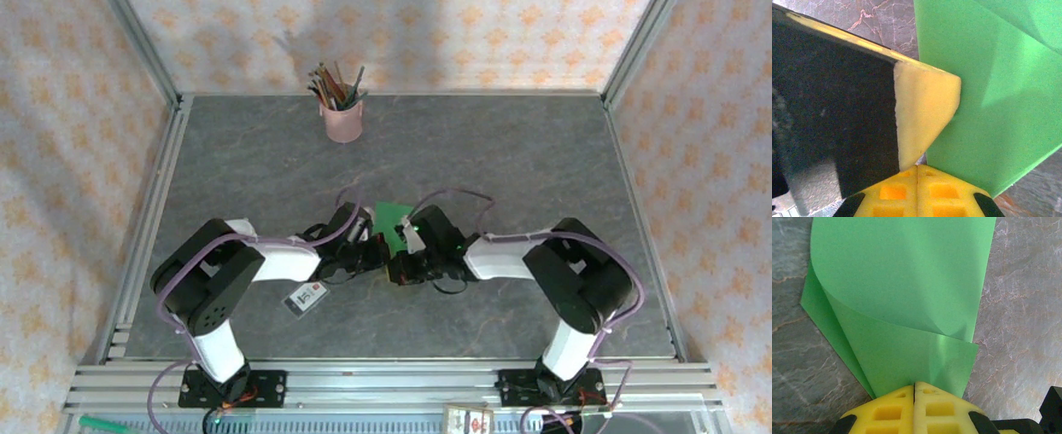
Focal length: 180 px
Question: For this image, determine the depth of the green paper at (998,90). Use centimetres. A rough figure will do.
Answer: 7 centimeters

Question: Could you estimate how far the surface at (794,155) is from the camera? Use centimetres. A rough figure will do.
Answer: 4 centimeters

Question: I want to know how far the surface at (836,179) is from the camera. Use centimetres. A rough figure will do.
Answer: 5 centimeters

Question: Give me the range from the camera to the surface at (817,128). Use centimetres. A rough figure will do.
Answer: 4 centimeters

Question: Give the 3D distance separating the green paper at (998,90) and the surface at (836,179). Use centimetres. A rough figure will do.
Answer: 6 centimeters

